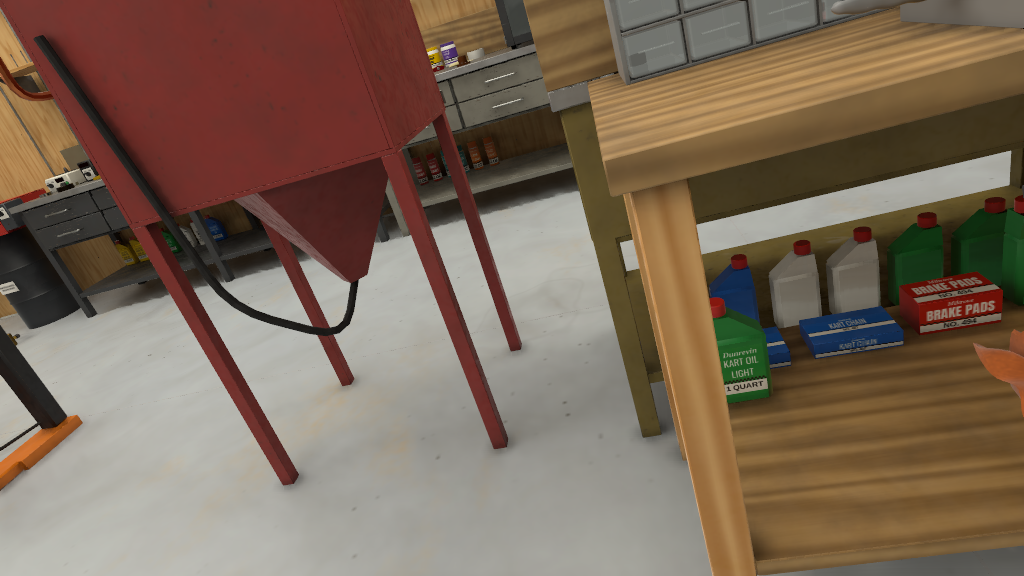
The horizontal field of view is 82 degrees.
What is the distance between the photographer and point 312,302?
6.946 ft

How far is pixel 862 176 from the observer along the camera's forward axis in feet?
3.909

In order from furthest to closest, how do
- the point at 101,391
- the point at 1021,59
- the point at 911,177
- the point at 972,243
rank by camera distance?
the point at 101,391 → the point at 911,177 → the point at 972,243 → the point at 1021,59

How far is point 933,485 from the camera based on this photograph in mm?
855

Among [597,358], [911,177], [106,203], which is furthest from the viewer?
[106,203]

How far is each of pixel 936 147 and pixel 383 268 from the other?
276.9 centimetres

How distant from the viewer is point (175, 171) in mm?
1381

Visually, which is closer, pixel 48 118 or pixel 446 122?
pixel 446 122

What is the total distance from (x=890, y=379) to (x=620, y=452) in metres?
0.652

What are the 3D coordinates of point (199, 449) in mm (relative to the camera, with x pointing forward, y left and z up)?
(2150, 1142, -590)

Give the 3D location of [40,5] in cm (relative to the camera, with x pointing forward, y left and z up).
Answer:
(124.4, 99.7, 59.8)

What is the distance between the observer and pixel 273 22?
121.7 cm

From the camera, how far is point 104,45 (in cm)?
126.9

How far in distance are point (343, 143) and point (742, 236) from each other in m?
1.732

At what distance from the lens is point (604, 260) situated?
1322 millimetres

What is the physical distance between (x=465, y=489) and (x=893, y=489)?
99.5cm

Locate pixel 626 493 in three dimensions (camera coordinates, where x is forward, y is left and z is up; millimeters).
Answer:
(1379, -268, -482)

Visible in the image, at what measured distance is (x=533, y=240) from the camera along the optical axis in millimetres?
3109

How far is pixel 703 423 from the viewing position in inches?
28.86

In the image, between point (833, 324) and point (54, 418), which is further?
point (54, 418)

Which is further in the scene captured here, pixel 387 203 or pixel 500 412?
pixel 387 203

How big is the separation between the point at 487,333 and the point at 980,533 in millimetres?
1700

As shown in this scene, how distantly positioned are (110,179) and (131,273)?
362.8cm
